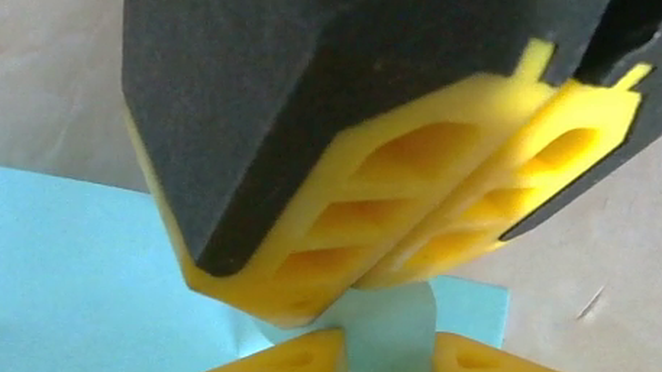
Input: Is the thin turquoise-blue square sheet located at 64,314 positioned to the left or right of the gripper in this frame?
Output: Left
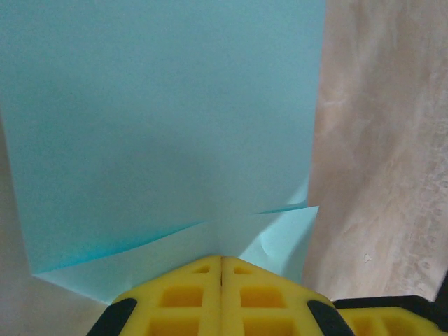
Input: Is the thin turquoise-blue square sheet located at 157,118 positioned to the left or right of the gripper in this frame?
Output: Left
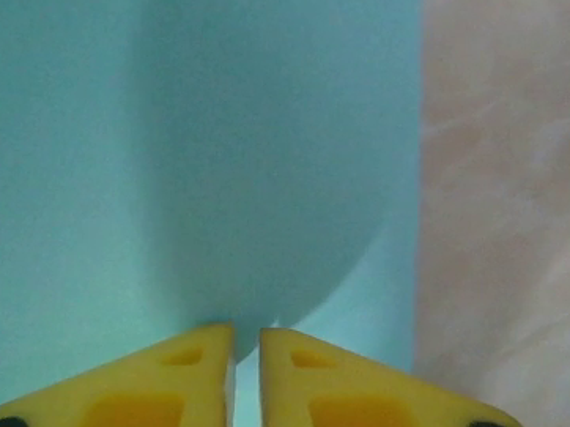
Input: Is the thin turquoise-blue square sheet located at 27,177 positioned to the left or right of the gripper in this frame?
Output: Left
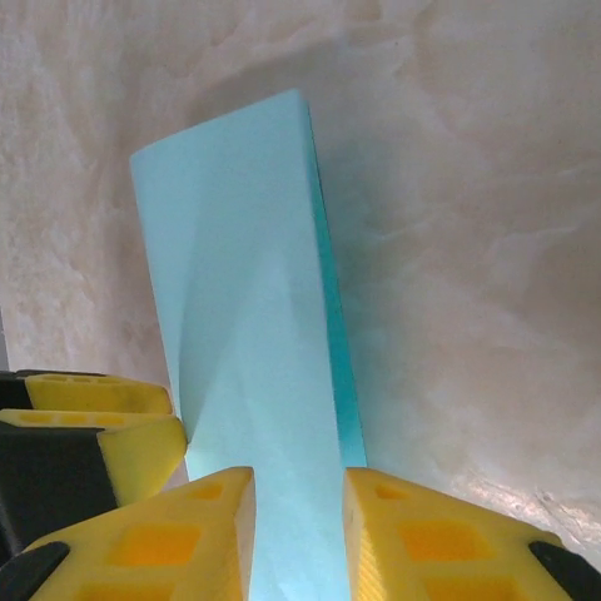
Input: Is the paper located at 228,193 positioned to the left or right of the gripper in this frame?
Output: Left
